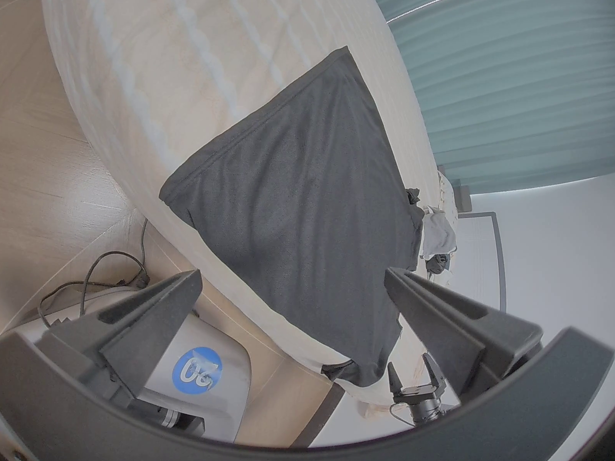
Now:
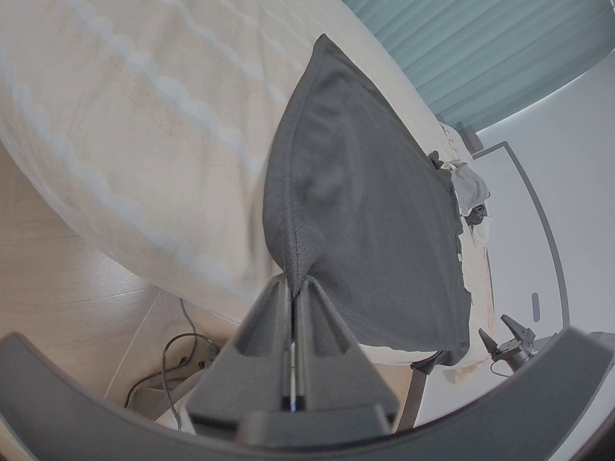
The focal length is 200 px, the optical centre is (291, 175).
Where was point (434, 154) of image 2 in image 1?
[415, 191]
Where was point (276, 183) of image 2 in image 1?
[244, 128]
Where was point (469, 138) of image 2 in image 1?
[461, 196]
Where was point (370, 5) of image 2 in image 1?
[415, 41]
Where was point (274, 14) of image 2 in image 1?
[307, 15]
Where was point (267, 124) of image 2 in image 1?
[257, 90]
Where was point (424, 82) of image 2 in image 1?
[439, 130]
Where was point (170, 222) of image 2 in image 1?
[163, 120]
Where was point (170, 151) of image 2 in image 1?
[182, 78]
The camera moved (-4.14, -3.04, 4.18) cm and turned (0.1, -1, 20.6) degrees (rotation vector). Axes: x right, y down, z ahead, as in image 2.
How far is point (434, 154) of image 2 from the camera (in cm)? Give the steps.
Same point in image 1: (415, 191)
Lens distortion: too large to triangulate
Depth by eye ≈ 52.2 cm
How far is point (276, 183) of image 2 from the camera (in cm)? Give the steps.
Same point in image 1: (244, 128)
Lens distortion: small
Without the rotation = (244, 128) rotated by (-0.1, 1, -20.6) degrees = (234, 147)
Parallax in x = 234 - 276 = -42 px
Pixels from centre = 234 - 291 = -57 px
Depth = (focal length × move right - pixels from centre × move ahead) / parallax = (200 × (-4.14) - (-57) × 4.18) / (-42) = (-828 - (-238.26)) / (-42) = -589.74 / (-42) = 14.0 cm
